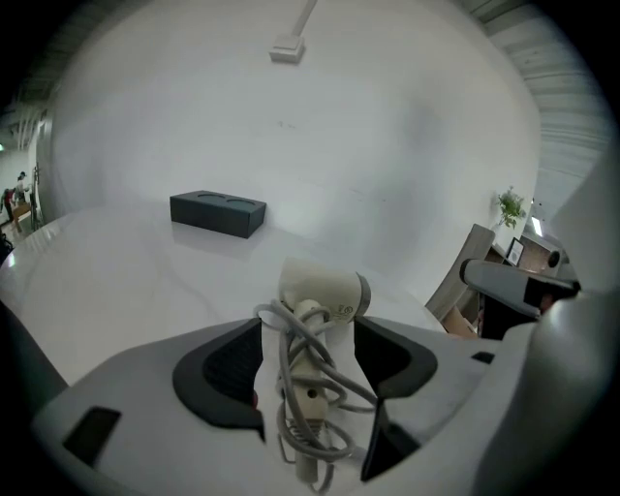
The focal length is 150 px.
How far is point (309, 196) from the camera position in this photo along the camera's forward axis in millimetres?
446

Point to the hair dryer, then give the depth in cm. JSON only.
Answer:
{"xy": [325, 288], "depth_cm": 15.6}

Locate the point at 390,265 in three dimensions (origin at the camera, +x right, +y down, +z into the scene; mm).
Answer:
(344, 78, 572)

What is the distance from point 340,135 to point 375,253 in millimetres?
431

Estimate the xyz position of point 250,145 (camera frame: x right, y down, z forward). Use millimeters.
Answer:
(-179, -309, 372)

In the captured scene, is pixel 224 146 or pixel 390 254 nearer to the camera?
pixel 224 146

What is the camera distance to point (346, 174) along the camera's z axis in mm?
422

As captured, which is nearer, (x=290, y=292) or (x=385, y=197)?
(x=290, y=292)

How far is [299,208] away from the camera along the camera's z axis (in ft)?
1.512

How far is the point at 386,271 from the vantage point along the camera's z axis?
1.912ft

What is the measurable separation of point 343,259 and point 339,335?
0.796 ft

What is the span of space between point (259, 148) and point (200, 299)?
426 mm

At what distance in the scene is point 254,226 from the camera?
0.377 metres

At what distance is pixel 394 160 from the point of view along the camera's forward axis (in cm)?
40.1

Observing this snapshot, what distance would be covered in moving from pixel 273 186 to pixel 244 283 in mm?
325

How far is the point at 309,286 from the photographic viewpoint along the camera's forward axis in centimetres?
15.4

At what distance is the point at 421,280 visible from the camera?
628 mm

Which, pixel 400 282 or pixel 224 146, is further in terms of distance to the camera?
pixel 400 282
